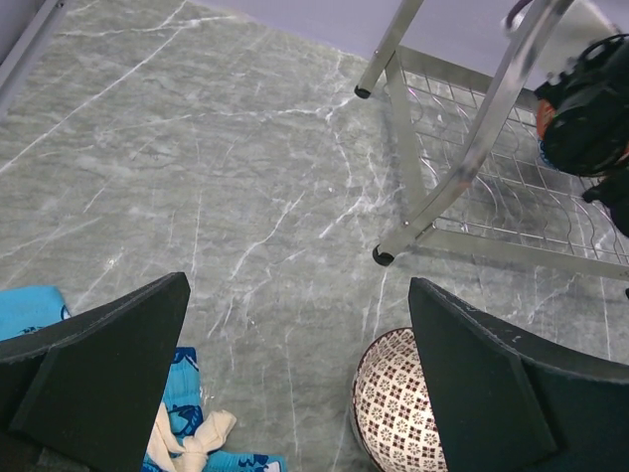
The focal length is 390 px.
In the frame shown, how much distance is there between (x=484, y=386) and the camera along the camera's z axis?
84mm

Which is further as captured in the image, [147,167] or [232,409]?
[147,167]

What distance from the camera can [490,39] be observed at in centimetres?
57.9

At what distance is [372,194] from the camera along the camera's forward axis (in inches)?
18.04

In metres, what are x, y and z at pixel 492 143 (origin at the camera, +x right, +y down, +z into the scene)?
(0.131, -0.068, 0.286)

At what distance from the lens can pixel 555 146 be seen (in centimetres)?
31.2

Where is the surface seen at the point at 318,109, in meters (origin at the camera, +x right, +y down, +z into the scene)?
(0.005, -0.163, 0.503)

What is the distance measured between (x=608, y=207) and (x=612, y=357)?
0.873 ft

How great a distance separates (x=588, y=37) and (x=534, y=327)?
29.6cm

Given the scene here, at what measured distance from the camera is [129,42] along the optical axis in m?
0.452

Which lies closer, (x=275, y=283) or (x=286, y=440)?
(x=286, y=440)

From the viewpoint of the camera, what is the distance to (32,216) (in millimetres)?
318

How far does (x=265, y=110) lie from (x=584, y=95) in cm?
32.1

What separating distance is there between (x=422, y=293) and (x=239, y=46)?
0.489 metres

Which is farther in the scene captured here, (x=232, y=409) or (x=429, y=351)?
(x=232, y=409)

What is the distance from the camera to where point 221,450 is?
27.9 centimetres

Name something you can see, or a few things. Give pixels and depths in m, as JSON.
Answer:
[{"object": "brown bowl", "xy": [393, 415], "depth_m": 0.322}]

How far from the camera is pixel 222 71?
1.574 ft
